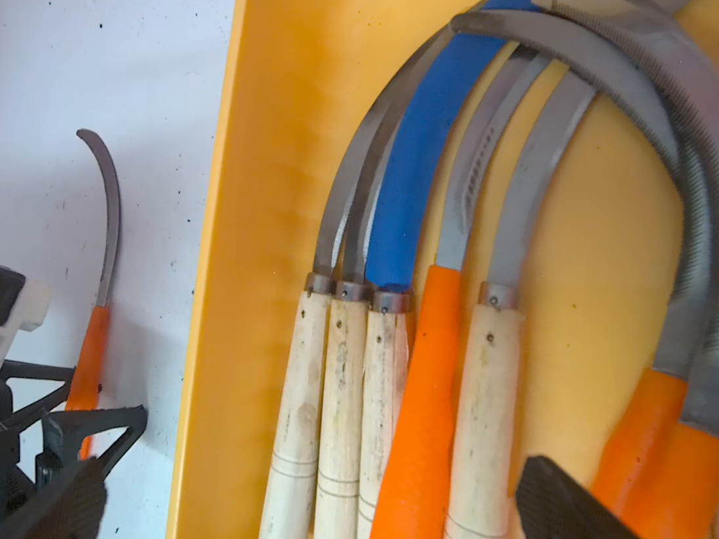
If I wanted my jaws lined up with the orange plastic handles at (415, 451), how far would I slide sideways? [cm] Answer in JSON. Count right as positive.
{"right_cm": 4.0}
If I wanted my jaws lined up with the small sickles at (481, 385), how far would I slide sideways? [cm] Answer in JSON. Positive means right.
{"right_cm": 6.4}
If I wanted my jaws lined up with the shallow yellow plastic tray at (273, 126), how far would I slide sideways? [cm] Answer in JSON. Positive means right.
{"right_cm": -2.4}
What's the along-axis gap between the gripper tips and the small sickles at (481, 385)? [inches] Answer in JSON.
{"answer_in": 2.6}
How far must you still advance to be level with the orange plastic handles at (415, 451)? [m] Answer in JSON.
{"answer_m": 0.062}
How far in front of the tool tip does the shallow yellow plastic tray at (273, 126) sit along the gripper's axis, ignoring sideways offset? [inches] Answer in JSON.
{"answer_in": 6.4}
